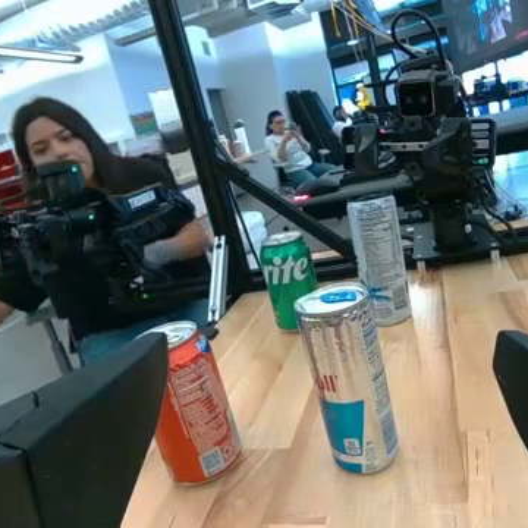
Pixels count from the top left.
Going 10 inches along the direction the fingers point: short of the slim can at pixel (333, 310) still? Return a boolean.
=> False
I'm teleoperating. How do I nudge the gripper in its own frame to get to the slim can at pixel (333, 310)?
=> 0.6 inches right / 3.2 inches down / 7.5 inches forward
